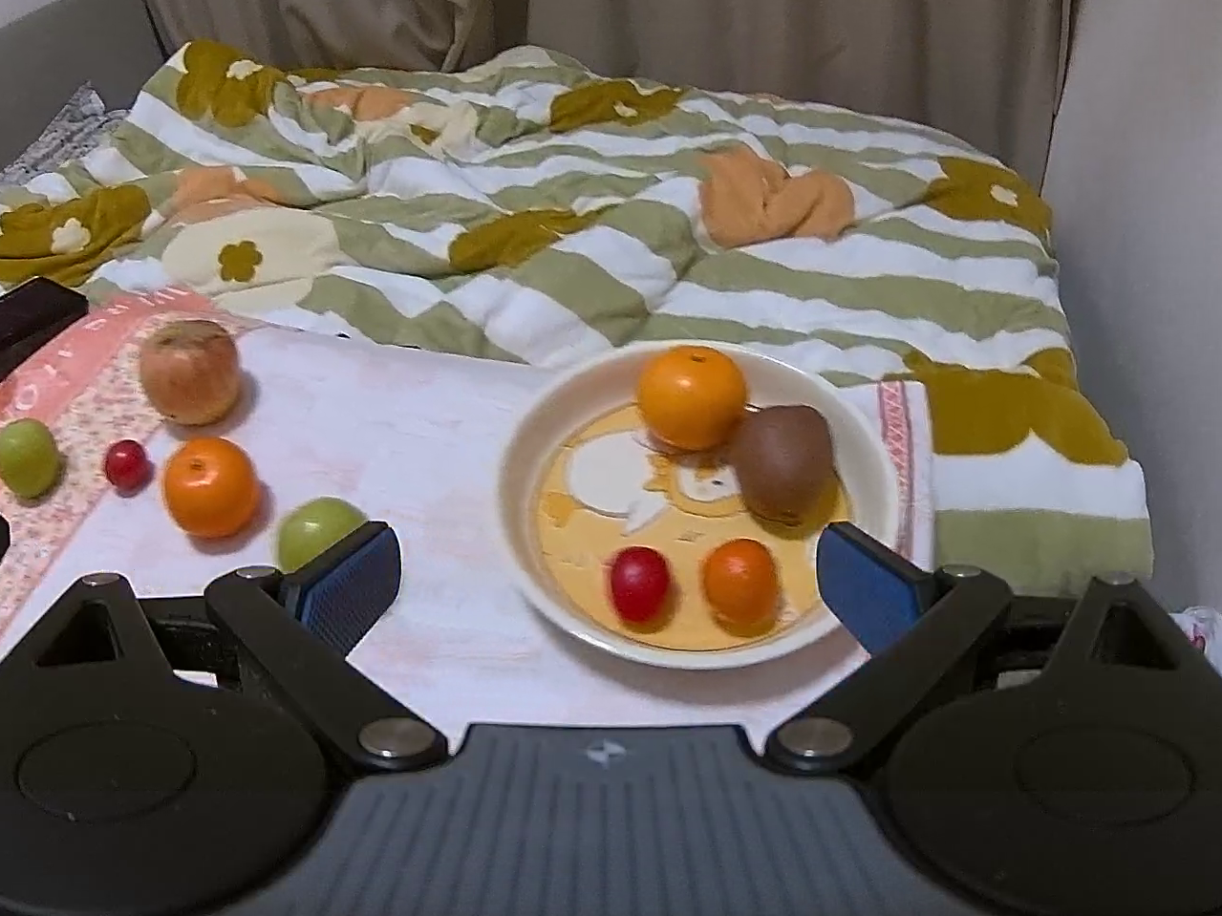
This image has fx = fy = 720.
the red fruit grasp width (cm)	2.7
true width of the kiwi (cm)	4.9
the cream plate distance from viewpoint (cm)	36.9
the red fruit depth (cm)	29.8
